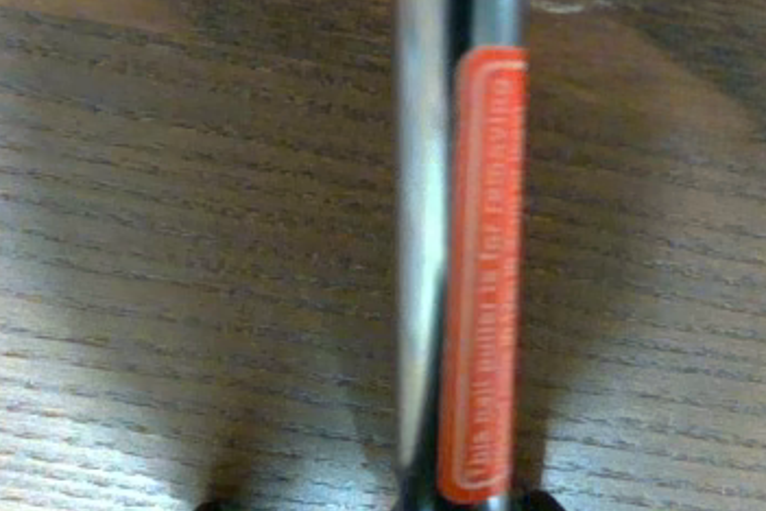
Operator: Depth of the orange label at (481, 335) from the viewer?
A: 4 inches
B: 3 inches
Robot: B
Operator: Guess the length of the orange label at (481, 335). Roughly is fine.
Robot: 2 inches
